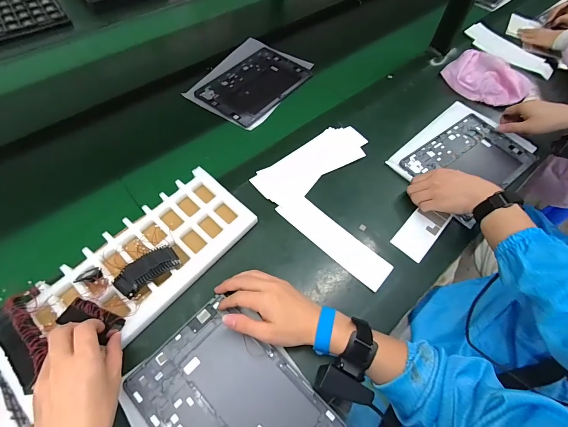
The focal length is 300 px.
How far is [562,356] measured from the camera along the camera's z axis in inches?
14.83

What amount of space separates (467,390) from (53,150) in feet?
2.617

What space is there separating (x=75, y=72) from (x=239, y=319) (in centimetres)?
73.2

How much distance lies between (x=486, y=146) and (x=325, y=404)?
0.584 meters

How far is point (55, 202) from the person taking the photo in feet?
2.094

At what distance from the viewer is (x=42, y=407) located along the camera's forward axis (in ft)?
1.005

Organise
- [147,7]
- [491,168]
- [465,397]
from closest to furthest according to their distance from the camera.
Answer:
[465,397]
[491,168]
[147,7]

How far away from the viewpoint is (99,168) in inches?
25.67

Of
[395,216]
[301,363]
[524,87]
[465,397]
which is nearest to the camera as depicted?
[465,397]

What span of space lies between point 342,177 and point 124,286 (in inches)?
15.85

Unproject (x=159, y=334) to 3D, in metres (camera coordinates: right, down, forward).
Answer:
(-0.174, 0.170, 0.433)

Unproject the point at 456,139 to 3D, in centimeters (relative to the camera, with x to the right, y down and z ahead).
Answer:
(37.4, -16.0, 63.8)

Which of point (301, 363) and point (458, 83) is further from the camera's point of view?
point (458, 83)

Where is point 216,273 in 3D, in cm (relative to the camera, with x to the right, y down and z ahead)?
(-10.5, 9.3, 47.5)

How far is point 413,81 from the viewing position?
730 mm

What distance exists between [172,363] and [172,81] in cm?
59.8

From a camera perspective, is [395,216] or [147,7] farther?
[147,7]

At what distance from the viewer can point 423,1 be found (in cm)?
94.4

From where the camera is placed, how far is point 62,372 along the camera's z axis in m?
0.316

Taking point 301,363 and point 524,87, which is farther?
point 524,87

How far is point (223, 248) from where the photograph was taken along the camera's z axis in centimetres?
48.1

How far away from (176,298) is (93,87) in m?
0.637

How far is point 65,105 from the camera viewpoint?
0.741m
